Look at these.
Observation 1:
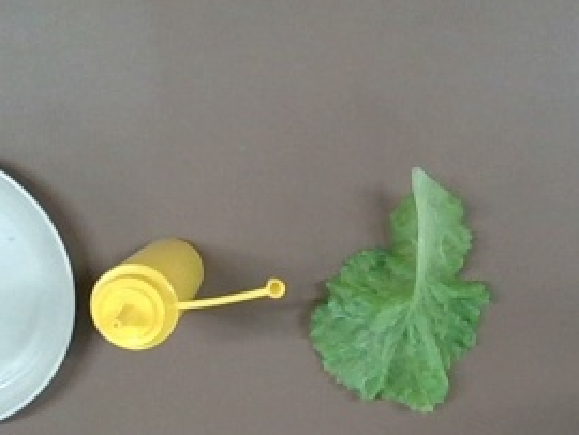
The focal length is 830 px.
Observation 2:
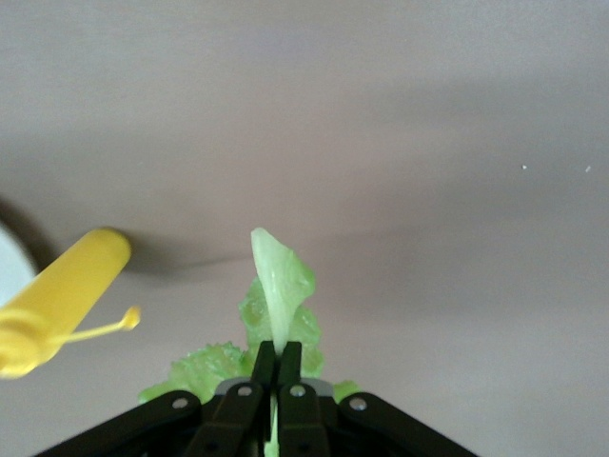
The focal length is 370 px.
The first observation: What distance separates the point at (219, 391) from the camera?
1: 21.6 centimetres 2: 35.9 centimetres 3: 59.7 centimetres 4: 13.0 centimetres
3
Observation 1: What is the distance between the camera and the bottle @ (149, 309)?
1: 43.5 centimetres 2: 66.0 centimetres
1
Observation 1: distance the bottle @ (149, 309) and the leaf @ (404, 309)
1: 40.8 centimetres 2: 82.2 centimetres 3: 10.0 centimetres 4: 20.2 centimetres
4
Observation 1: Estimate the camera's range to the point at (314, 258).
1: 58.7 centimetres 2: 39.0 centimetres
1
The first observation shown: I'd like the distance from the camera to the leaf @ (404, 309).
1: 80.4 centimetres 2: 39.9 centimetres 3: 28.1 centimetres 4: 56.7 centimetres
4
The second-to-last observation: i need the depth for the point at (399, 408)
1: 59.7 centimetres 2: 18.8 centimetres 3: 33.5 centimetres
1
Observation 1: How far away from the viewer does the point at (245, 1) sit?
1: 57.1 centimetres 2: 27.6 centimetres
1
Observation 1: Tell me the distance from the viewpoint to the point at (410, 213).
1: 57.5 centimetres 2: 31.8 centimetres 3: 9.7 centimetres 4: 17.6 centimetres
1
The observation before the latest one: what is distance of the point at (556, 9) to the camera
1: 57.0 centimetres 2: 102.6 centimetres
1
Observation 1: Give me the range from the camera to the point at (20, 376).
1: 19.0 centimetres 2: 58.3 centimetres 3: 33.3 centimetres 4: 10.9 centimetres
2
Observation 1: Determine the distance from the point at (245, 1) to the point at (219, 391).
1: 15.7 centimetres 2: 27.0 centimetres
2
